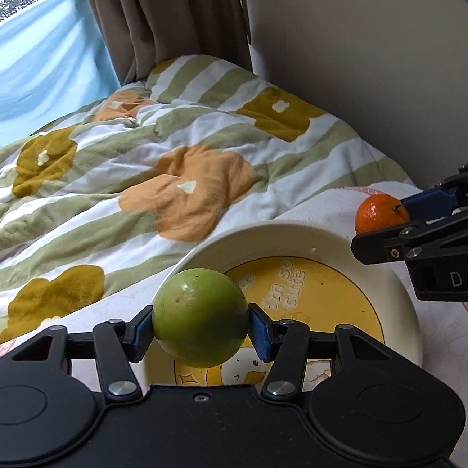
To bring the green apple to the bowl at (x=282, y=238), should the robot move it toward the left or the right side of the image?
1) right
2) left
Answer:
1
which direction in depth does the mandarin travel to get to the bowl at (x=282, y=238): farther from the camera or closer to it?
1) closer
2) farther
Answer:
2
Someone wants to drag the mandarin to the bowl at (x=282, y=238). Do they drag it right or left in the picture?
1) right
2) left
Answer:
2
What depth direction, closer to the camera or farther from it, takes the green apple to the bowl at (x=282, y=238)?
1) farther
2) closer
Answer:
1
